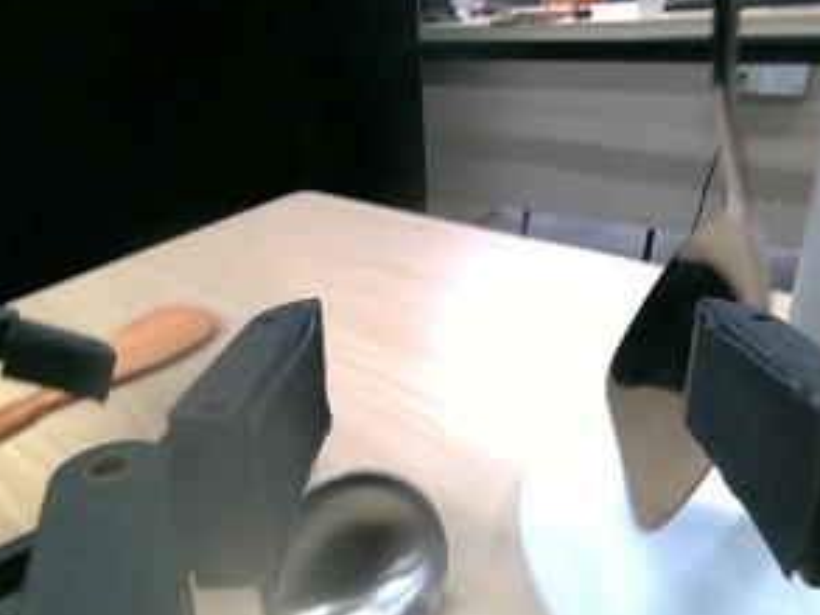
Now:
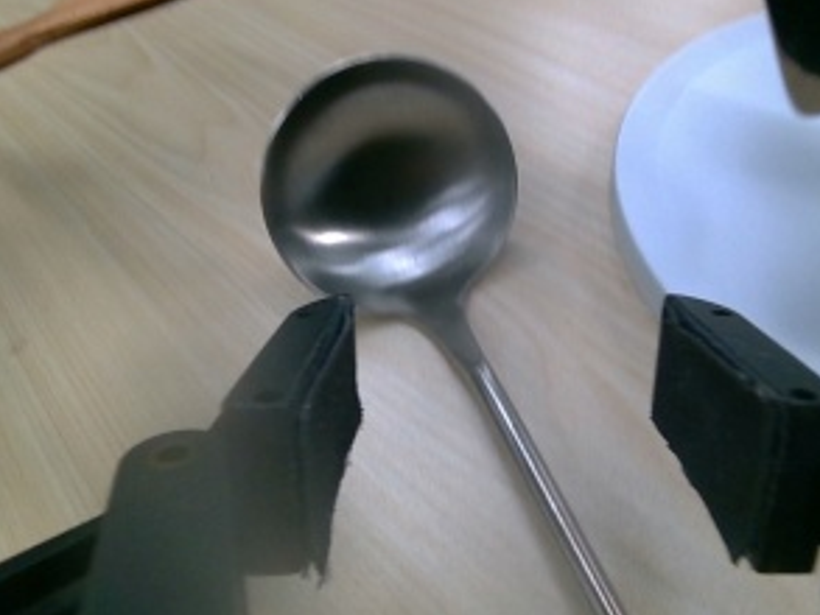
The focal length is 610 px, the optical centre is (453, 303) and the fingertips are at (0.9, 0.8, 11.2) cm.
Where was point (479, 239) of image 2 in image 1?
[420, 600]
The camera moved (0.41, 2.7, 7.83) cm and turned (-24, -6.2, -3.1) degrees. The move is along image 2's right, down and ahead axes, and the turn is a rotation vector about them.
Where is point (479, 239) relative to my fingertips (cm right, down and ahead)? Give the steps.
Match in image 1: (420, 600)
Lens distortion: small
Corrected for the turn = (420, 600) rotated by (24, 6.2, 3.1) degrees = (479, 323)
Shift in y = 323 − 239 = 84 px
Pixels from centre = 323 − 303 = 20 px
Depth = (focal length × move down − pixels from centre × move ahead) ÷ shift = (610 × 2.7 − 20 × 7.83) ÷ 84 = (1647 − 156.6) ÷ 84 = 1490.4 ÷ 84 = 17.7 cm
Right of the camera = (x − centre x) × depth ÷ focal length = (479 − 453) × 17.7 ÷ 610 = 0.8 cm
Down from the camera = (y − centre y) × depth ÷ focal length = (239 − 303) × 17.7 ÷ 610 = -1.9 cm
Offset = (right, down, depth) − fingertips = (0.8, -1.9, 17.7) − (0.9, 0.8, 11.2) = (-0.1, -2.7, 6.5) cm
Between the fingers? no
